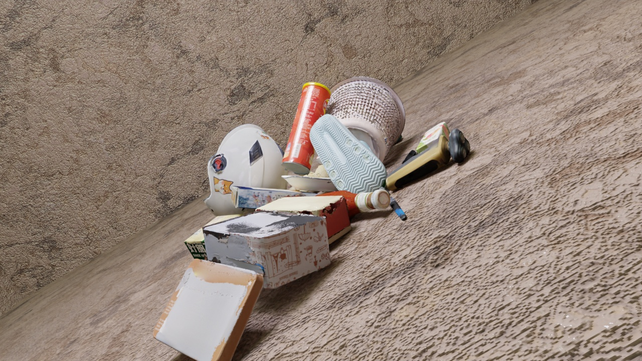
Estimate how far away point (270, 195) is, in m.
1.032
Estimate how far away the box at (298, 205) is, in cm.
82.5
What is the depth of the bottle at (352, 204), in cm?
85.4
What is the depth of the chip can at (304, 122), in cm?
108.5
